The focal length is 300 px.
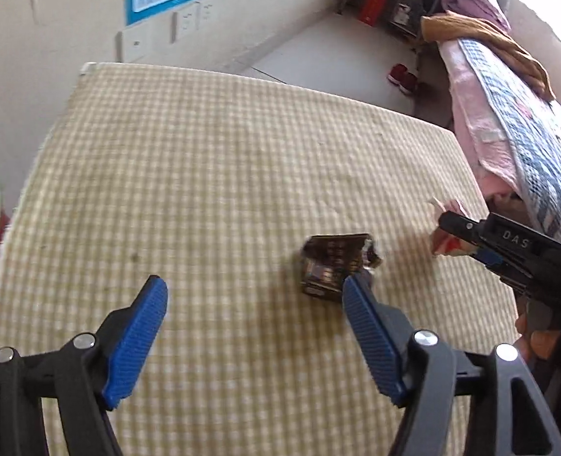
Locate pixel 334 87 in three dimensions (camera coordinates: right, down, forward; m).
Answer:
(0.247, -0.612, 1.226)

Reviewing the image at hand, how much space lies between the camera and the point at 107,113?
0.259 meters

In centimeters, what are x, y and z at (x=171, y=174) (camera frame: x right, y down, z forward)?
(-9.4, -4.6, 24.8)

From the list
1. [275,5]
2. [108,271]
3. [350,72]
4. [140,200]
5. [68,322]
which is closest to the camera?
[68,322]

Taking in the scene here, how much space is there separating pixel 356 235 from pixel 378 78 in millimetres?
1481

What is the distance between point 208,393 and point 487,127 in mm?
637

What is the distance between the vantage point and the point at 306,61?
127.7cm

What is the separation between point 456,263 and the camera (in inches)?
11.51

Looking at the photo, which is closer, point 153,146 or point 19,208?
point 19,208

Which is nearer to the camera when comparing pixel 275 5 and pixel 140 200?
pixel 140 200

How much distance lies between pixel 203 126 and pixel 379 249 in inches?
8.19

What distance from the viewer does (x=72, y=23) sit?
0.326 m

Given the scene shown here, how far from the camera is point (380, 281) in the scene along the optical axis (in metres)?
0.254

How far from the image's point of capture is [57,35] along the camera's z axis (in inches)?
12.40

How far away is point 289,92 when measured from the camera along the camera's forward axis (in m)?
0.348

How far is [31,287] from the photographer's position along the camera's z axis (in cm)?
16.6

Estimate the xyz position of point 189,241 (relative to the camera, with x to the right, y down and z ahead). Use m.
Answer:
(-0.069, 0.011, 0.224)

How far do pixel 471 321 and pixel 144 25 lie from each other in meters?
0.743

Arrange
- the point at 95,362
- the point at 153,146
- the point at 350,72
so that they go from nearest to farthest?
the point at 95,362 → the point at 153,146 → the point at 350,72

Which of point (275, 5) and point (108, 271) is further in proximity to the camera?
point (275, 5)

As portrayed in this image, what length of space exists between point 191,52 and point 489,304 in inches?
34.28

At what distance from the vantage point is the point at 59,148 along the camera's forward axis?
0.734 ft

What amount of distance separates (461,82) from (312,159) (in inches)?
28.71
